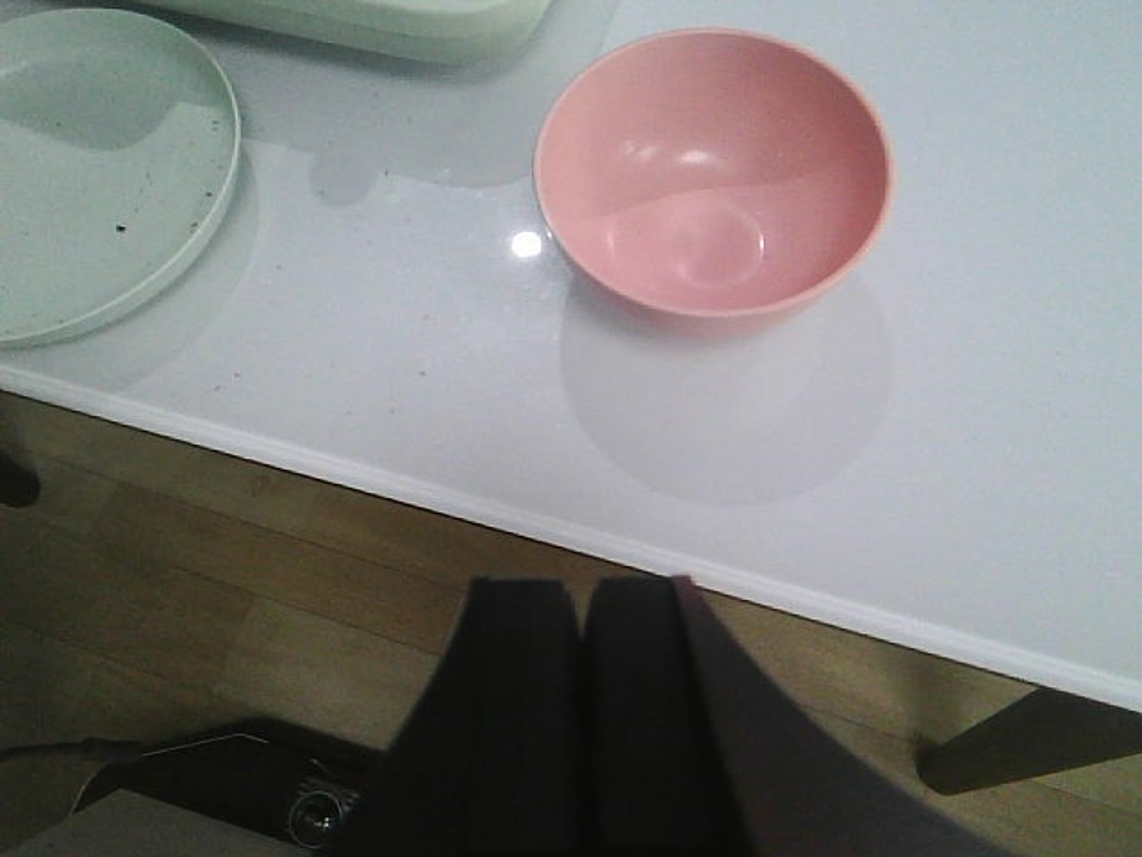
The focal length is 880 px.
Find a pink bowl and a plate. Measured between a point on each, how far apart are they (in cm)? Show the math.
Pink bowl: at (711, 165), depth ≈ 38.7 cm
Plate: at (120, 125), depth ≈ 41.8 cm
Offset in the image plane ≈ 27.5 cm
Depth offset = 41.8 - 38.7 = 3.1 cm
Distance = √(offset in the image plane² + depth offset²) = √(27.5² + 3.1²) = 27.7 cm
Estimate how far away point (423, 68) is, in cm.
43.3
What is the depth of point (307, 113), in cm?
42.4
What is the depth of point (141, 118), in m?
0.419
